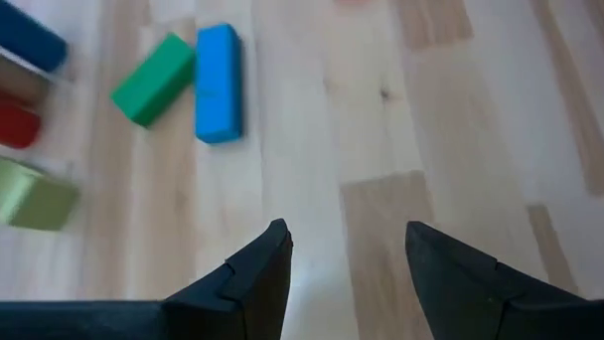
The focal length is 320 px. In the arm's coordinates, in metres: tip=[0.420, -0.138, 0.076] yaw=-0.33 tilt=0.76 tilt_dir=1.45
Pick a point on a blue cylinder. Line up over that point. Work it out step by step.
Blue cylinder: pixel (25, 38)
Going straight down, the gripper lands at: (362, 264)
Gap right in the image: about -0.221 m
Gap up in the image: about 0.155 m
Image right, in the arm's axes = (cos(yaw), sin(yaw)) = (cos(-0.33), sin(-0.33)) = (0.946, -0.324)
Image up, in the arm's axes = (-sin(yaw), cos(yaw)) = (0.324, 0.946)
Move = gap right * image right + gap up * image up = -0.221 * (0.946, -0.324) + 0.155 * (0.324, 0.946) = (-0.159, 0.218) m
Target = tip + move = (0.420, -0.138) + (-0.159, 0.218) = (0.261, 0.080) m
Length of the move = sqrt((-0.159)^2 + 0.218^2) = 0.270 m
Already lined up (within 0.02 m)? 0.270 >= 0.02, so no
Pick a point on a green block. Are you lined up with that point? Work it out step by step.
Green block: pixel (149, 89)
Going straight down, the gripper lands at: (362, 264)
Gap right in the image: about -0.127 m
Gap up in the image: about 0.109 m
Image right, in the arm's axes = (cos(yaw), sin(yaw)) = (cos(-0.33), sin(-0.33)) = (0.946, -0.324)
Image up, in the arm's axes = (-sin(yaw), cos(yaw)) = (0.324, 0.946)
Move = gap right * image right + gap up * image up = -0.127 * (0.946, -0.324) + 0.109 * (0.324, 0.946) = (-0.085, 0.144) m
Target = tip + move = (0.420, -0.138) + (-0.085, 0.144) = (0.335, 0.006) m
Length of the move = sqrt((-0.085)^2 + 0.144^2) = 0.167 m
Lined up (within 0.02 m)? 0.167 >= 0.02, so no
